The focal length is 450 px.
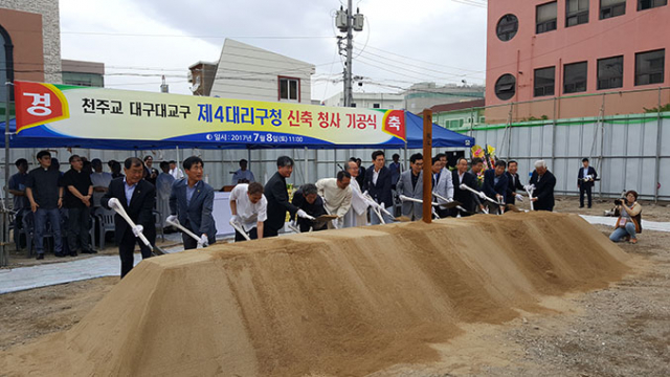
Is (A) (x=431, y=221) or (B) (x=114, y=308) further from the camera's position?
(A) (x=431, y=221)

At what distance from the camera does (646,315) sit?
14.0ft

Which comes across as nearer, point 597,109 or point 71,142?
point 71,142

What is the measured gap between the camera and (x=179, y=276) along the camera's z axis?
120 inches

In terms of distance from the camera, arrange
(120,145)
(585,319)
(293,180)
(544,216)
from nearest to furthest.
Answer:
(585,319) → (544,216) → (120,145) → (293,180)

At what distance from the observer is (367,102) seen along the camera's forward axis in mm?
50906

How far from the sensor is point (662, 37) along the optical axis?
15.6 m

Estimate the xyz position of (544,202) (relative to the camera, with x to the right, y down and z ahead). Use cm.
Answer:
(355, 24, 766)

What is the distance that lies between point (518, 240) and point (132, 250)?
172 inches

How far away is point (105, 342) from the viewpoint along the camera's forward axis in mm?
2930

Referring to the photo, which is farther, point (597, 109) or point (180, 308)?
point (597, 109)

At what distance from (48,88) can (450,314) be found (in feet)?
19.2

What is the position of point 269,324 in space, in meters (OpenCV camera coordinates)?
(-0.46, 0.95, 3.19)

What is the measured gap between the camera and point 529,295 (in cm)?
479

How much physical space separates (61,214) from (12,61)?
10083 mm

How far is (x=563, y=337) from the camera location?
371cm

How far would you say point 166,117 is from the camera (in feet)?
23.4

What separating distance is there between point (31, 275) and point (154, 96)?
300 centimetres

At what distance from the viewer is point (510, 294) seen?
4641 millimetres

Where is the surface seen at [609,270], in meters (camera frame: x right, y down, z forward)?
(3.68, 1.10, 6.07)

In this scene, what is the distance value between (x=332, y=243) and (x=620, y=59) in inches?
688

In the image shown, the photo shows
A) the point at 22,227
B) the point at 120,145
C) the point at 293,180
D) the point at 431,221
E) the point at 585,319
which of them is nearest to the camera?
the point at 585,319

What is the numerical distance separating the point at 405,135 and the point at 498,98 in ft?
41.3
